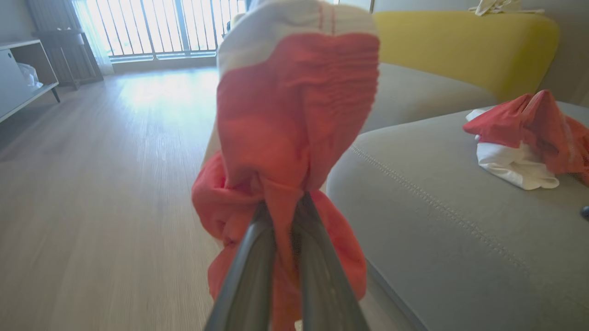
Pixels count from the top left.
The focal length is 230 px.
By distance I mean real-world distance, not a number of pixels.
measured distance point (497, 12) to point (512, 283): 127 cm
depth of point (497, 12): 97 cm
camera depth of point (512, 283): 27 cm
point (119, 151) vs point (66, 50) nearer: Point (119, 151)
point (157, 123)–point (456, 58) distance: 175 cm
point (157, 123) compared to point (456, 58), nearer: Point (456, 58)
range to point (85, 29): 222 cm
estimated 3D distance, point (66, 50) to point (119, 151): 185 cm
